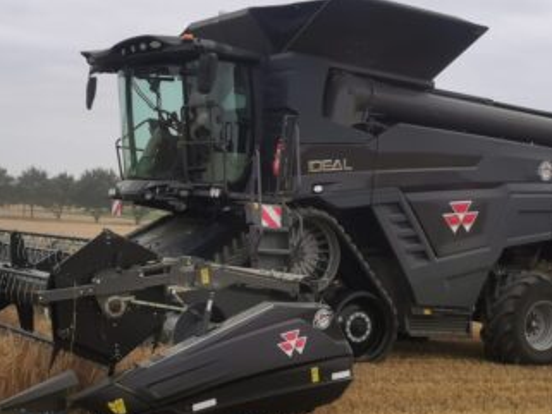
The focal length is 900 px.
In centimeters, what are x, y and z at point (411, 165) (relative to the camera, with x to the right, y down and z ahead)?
(117, -35, 786)

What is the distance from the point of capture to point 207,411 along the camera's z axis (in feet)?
14.5

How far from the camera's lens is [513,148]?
336 inches

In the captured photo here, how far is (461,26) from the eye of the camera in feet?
25.7

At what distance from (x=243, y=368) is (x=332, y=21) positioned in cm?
363

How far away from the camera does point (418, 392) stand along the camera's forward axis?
6.34 metres

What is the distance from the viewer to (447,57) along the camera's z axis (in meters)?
8.07

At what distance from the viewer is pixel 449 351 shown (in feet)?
29.2

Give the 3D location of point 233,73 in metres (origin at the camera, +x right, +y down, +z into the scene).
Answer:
(-0.35, -1.07, 7.34)

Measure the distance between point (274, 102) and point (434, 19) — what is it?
1537 millimetres

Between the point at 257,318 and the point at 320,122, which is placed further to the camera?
the point at 320,122

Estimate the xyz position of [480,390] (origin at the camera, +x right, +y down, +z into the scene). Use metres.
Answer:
(1.50, 1.35, 6.57)

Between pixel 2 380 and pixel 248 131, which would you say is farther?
pixel 248 131

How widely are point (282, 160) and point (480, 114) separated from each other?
2245 millimetres

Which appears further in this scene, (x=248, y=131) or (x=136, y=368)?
(x=248, y=131)

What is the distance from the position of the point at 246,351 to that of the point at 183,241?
10.5ft

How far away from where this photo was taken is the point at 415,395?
6.21 meters

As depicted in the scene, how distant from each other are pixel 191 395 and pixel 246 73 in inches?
144

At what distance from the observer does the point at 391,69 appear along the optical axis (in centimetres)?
791

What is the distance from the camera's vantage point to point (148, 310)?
493cm

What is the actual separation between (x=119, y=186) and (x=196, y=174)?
2.95 feet
